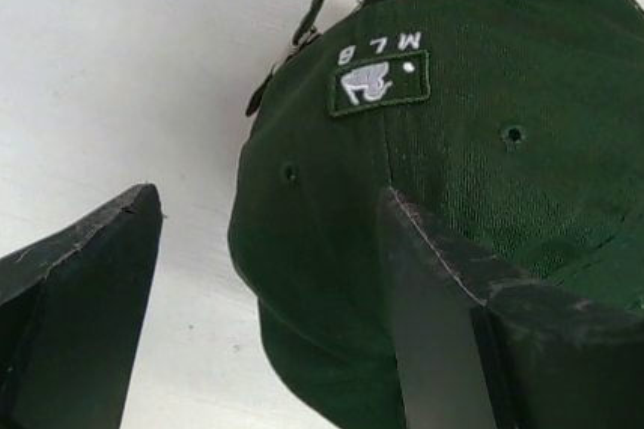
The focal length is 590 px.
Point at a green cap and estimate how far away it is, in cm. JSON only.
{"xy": [504, 92], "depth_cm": 16.4}
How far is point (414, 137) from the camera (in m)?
0.16
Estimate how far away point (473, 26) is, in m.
0.17
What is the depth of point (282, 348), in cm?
19.8
